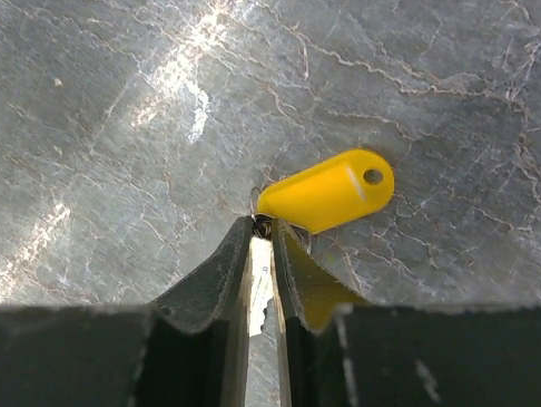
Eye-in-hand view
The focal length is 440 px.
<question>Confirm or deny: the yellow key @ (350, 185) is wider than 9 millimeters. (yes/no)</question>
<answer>Yes.</answer>
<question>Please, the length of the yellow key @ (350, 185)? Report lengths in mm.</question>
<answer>About 39 millimeters.</answer>
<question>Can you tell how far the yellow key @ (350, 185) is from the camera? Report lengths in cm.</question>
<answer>About 13.9 centimeters.</answer>
